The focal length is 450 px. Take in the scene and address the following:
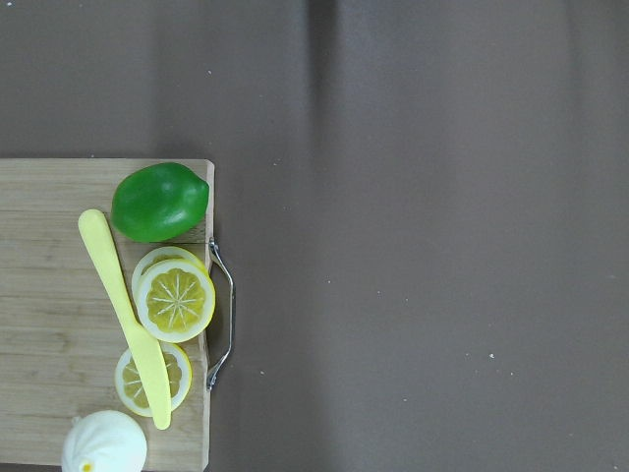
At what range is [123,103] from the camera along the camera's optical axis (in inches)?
14.51

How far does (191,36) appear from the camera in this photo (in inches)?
14.43

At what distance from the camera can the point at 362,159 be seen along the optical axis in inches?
14.01

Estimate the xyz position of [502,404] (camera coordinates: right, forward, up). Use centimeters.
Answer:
(14.2, 34.5, -12.9)

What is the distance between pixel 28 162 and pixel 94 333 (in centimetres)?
14.4

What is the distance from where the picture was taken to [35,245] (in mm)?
354

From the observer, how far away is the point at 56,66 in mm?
373

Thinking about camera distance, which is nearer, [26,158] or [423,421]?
[423,421]

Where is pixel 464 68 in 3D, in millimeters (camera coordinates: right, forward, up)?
(115, 353, 129)

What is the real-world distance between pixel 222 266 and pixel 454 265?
179 millimetres

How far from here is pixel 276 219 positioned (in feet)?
1.177

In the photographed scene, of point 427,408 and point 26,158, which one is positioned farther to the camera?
point 26,158

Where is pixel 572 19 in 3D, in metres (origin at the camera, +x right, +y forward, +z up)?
(0.198, 0.349, 0.166)

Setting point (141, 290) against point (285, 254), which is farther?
point (285, 254)

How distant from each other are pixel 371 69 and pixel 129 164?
7.98 inches

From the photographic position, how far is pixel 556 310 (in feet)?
1.129

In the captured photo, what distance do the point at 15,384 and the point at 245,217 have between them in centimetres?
22.1

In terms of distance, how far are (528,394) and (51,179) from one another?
0.402 meters

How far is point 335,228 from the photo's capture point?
356 millimetres

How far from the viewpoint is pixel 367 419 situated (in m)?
0.351

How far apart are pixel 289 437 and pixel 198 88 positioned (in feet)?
0.934
